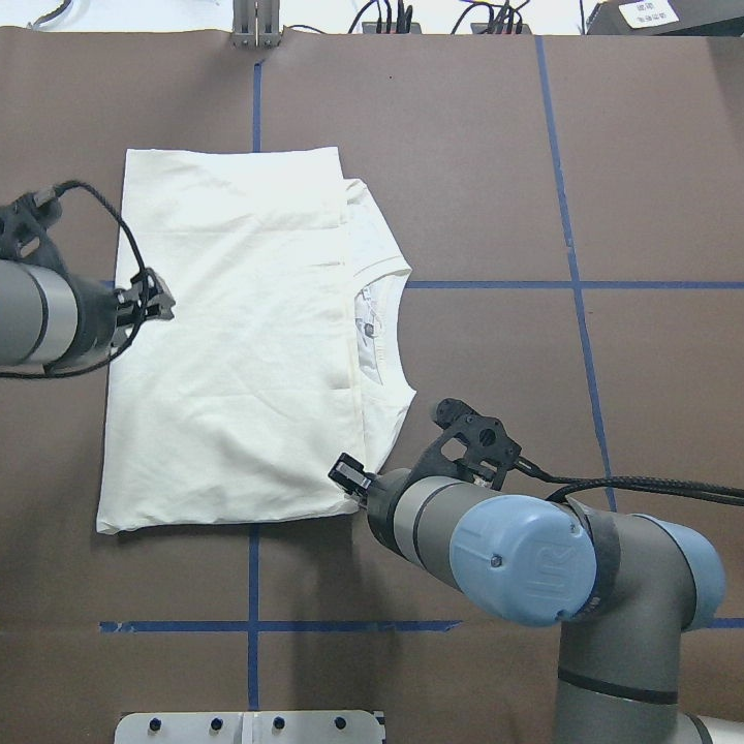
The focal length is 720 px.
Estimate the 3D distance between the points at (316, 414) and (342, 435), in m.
0.038
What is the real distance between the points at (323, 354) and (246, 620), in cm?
31.2
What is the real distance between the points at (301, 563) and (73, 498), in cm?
26.0
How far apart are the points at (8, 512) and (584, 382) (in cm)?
67.8
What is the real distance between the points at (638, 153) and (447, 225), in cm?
29.2
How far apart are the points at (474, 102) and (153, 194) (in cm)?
46.6
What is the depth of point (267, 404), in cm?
83.3
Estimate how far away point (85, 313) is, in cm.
56.5
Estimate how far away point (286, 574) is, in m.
0.779
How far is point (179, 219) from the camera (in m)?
0.908
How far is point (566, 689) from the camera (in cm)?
48.8
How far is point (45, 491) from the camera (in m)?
0.804
